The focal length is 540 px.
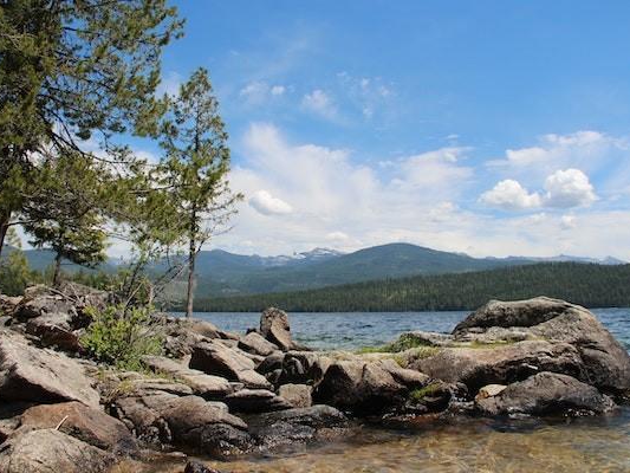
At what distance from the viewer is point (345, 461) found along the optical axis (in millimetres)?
10784

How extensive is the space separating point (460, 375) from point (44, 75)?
58.9ft

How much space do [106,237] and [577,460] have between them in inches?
665

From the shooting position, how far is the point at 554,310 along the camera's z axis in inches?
862

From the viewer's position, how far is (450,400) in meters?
16.5

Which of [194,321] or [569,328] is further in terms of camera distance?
[194,321]

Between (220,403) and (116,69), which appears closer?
(220,403)

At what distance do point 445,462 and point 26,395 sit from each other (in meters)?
8.37

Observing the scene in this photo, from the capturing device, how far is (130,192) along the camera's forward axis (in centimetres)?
2049

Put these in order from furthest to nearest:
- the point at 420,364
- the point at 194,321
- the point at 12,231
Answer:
1. the point at 12,231
2. the point at 194,321
3. the point at 420,364

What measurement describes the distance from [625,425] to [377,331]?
50.0 m

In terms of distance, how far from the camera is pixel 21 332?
16.2 metres

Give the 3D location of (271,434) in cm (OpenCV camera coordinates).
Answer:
(-101, 454, 1244)

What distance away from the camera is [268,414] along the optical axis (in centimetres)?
1392

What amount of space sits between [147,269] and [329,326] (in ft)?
208

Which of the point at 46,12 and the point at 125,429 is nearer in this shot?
the point at 125,429

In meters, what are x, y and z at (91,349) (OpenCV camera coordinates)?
(-6.25, 3.16, 15.06)

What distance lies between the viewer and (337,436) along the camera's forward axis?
12.9 m

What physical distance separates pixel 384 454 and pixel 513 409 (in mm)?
5934

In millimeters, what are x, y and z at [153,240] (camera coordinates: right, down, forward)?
(-5479, 140, 18258)

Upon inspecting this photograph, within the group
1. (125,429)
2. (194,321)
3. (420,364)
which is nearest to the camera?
(125,429)

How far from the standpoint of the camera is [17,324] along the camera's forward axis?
18.6m

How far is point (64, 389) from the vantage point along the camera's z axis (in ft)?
35.9
